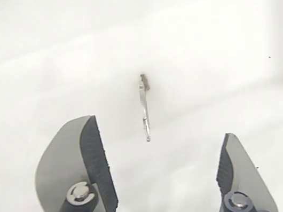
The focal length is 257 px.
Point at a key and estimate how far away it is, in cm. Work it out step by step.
Pixel: (144, 105)
Edges: (144, 73), (145, 136)
Apparent size = sqrt((145 - 144)^2 + (136 - 73)^2) = 63 px
True size: about 4.9 cm
Distance from the camera = focal length * true size / apparent size = 257 * 4.9 / 63 = 20.0 cm
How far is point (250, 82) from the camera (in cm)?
21.2
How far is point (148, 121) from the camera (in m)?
0.197
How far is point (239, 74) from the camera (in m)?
0.206
